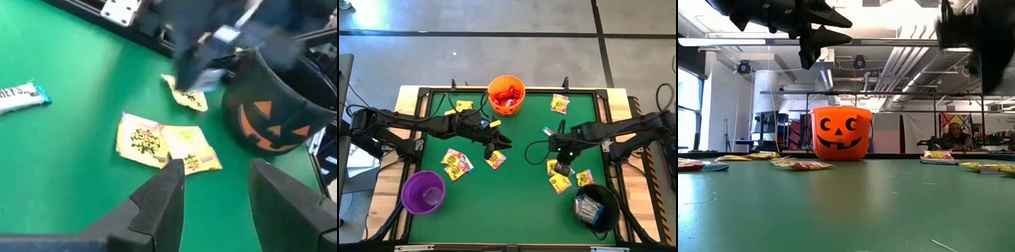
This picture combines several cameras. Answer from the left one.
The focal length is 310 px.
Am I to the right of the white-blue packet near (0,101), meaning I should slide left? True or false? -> true
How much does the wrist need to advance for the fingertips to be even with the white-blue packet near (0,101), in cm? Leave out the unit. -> 21.8
